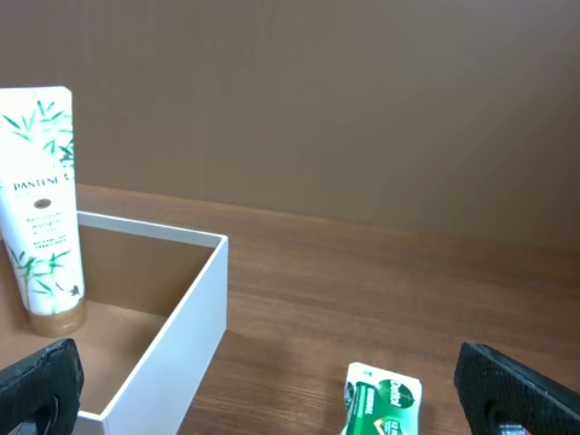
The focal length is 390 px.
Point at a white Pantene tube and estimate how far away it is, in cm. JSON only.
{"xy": [15, 121], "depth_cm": 28.0}
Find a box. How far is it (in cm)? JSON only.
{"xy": [144, 326], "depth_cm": 37.0}
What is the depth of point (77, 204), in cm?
60.9
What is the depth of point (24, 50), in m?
0.600
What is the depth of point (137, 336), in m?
0.358
